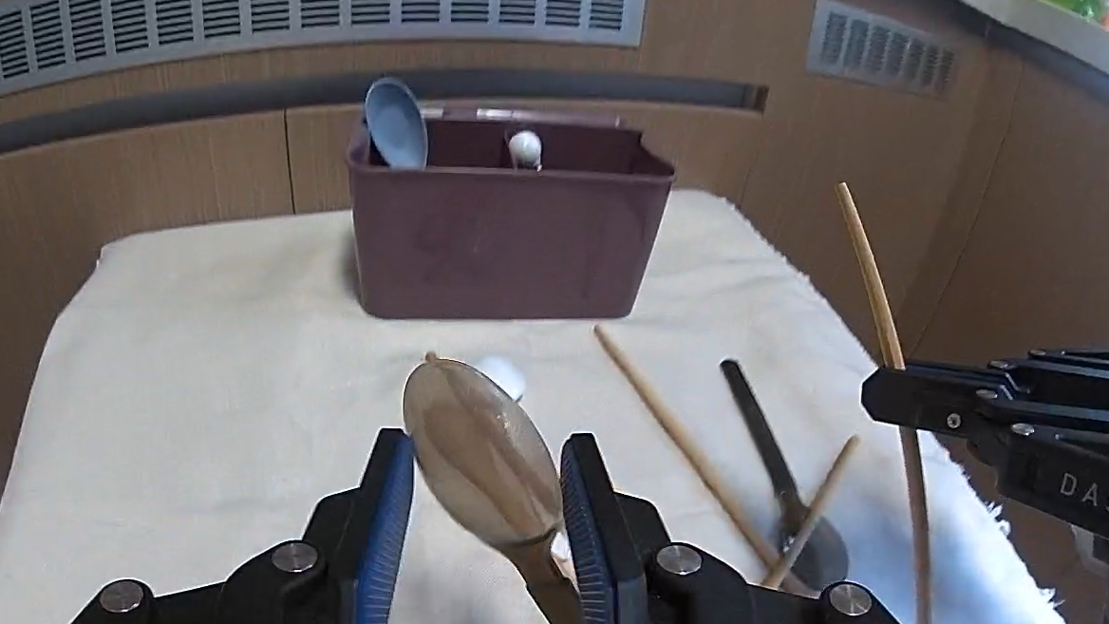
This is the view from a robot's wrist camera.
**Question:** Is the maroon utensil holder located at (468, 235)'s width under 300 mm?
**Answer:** yes

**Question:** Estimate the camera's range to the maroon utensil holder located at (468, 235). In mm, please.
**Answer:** 326 mm

